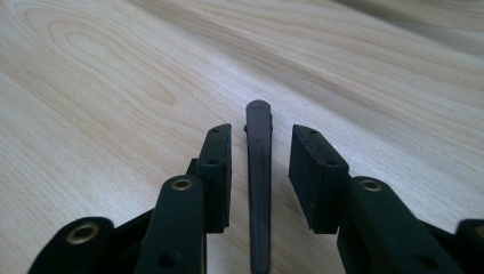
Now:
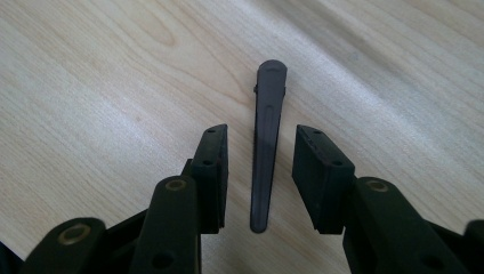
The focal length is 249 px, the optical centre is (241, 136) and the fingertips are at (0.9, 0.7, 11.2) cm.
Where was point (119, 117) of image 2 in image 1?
[121, 167]
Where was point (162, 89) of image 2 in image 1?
[162, 139]
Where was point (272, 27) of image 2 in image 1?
[256, 83]
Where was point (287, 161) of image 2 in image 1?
[283, 194]
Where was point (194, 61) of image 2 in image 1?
[191, 113]
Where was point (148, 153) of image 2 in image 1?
[146, 199]
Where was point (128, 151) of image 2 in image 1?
[126, 198]
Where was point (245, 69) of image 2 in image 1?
[236, 116]
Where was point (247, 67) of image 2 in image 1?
[237, 115]
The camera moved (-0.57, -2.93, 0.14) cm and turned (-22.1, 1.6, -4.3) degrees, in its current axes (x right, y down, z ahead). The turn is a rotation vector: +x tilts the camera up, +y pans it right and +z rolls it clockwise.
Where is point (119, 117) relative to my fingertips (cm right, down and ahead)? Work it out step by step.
Same point in image 1: (121, 167)
Lens distortion: small
With the camera's turn undone = (121, 167) rotated by (22.1, -1.6, 4.3) degrees = (110, 59)
Disparity in y = 59 - 117 = -58 px
Pixels from centre = 59 - 136 = -77 px
Depth = (focal length * move down - pixels from centre * move ahead) / disparity = (249 * (-2.93) - (-77) * 0.14) / (-58) = (-729.57 - (-10.78)) / (-58) = -718.79 / (-58) = 12.4 cm
Right of the camera = (x - centre x) * depth / focal length = (119 - 241) * 12.4 / 249 = -6.1 cm
Down from the camera = (y - centre y) * depth / focal length = (117 - 136) * 12.4 / 249 = -0.9 cm
Offset = (right, down, depth) - fingertips = (-6.1, -0.9, 12.4) - (0.9, 0.7, 11.2) = (-7.0, -1.6, 1.2) cm
Between the fingers? no
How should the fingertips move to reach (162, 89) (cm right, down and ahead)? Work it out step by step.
Same point in image 1: (162, 139)
Lens distortion: small
With the camera's turn undone = (162, 139) rotated by (22.1, -1.6, 4.3) degrees = (151, 31)
Disparity in y = 31 - 89 = -58 px
Pixels from centre = 31 - 136 = -105 px
Depth = (focal length * move down - pixels from centre * move ahead) / disparity = (249 * (-2.93) - (-105) * 0.14) / (-58) = (-729.57 - (-14.7)) / (-58) = -714.87 / (-58) = 12.3 cm
Right of the camera = (x - centre x) * depth / focal length = (162 - 241) * 12.3 / 249 = -3.9 cm
Down from the camera = (y - centre y) * depth / focal length = (89 - 136) * 12.3 / 249 = -2.3 cm
Offset = (right, down, depth) - fingertips = (-3.9, -2.3, 12.3) - (0.9, 0.7, 11.2) = (-4.8, -3.0, 1.1) cm
Between the fingers? no
